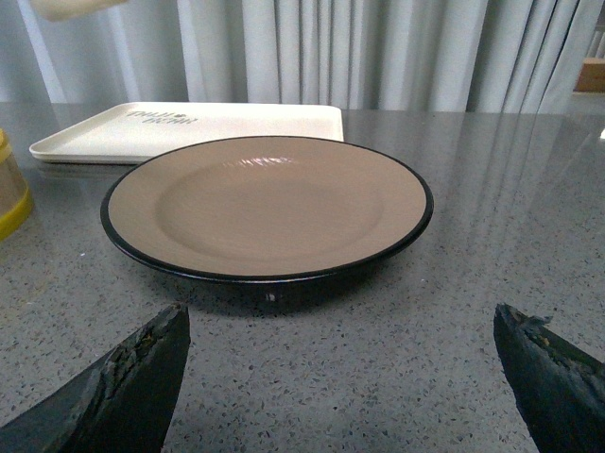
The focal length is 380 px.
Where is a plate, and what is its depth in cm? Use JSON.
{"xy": [247, 209], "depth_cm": 30.6}
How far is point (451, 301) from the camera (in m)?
0.238
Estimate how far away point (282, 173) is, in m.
0.345
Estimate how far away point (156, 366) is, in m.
0.080
